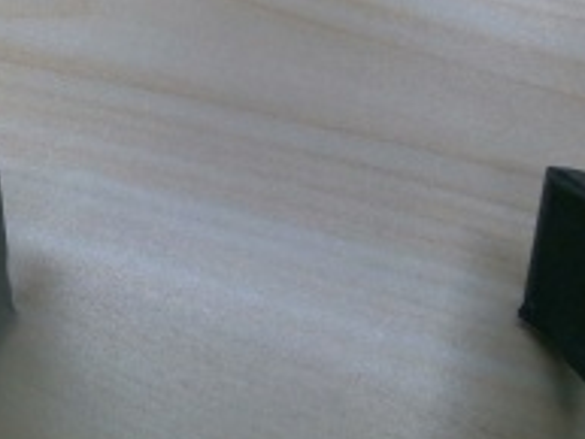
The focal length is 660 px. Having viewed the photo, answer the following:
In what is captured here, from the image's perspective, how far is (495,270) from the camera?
0.11 m

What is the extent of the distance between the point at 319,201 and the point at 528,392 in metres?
0.04

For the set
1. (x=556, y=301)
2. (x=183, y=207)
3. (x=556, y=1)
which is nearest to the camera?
(x=556, y=301)

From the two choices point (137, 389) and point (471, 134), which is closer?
point (137, 389)

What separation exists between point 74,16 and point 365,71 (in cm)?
5.9

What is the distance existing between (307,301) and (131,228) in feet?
0.10

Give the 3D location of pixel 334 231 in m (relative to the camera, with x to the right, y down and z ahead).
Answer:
(0.007, 0.002, 0.114)

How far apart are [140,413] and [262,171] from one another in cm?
4.5

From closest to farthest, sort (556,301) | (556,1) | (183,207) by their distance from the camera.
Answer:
(556,301), (183,207), (556,1)

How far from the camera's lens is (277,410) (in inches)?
4.02

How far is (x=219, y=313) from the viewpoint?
106 millimetres

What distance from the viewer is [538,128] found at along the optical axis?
12.6 cm

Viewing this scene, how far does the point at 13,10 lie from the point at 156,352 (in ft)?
0.25

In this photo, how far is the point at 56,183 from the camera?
0.11 metres

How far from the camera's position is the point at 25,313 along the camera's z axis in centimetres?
10.3

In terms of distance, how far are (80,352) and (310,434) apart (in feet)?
0.12

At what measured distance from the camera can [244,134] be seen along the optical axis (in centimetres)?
11.9

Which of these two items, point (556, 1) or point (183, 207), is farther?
point (556, 1)

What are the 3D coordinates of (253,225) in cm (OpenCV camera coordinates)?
(-0.7, 0.1, 11.3)

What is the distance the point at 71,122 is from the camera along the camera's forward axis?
11.7 centimetres

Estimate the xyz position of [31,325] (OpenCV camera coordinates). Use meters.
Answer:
(-0.042, 0.017, 0.102)

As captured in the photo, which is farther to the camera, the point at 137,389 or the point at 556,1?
the point at 556,1

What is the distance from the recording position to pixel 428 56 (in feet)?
0.43
